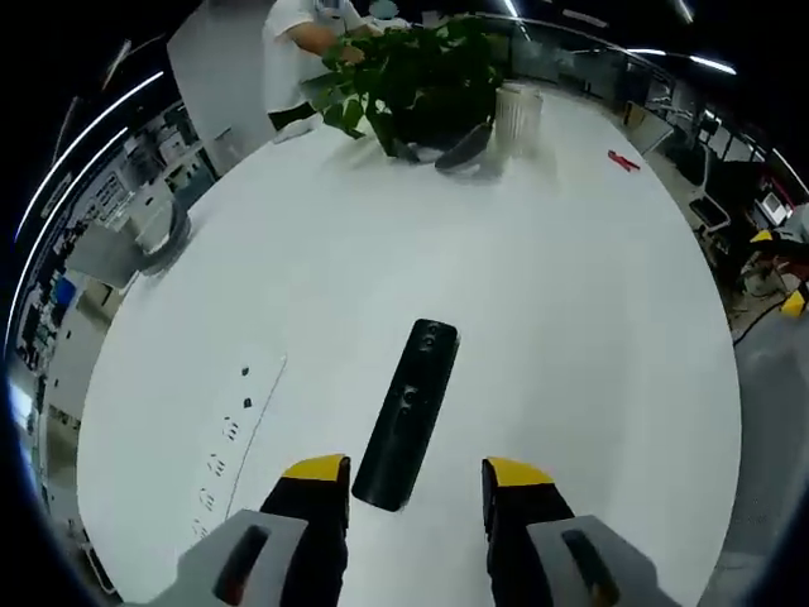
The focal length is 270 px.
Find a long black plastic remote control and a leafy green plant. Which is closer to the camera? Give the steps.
Long black plastic remote control: pixel (400, 436), depth ≈ 17.9 cm
Leafy green plant: pixel (439, 101), depth ≈ 30.0 cm
Comparison: 17.9 < 30.0
Answer: long black plastic remote control
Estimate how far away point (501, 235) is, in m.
0.285
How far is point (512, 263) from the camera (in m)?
0.264
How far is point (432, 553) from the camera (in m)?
0.142
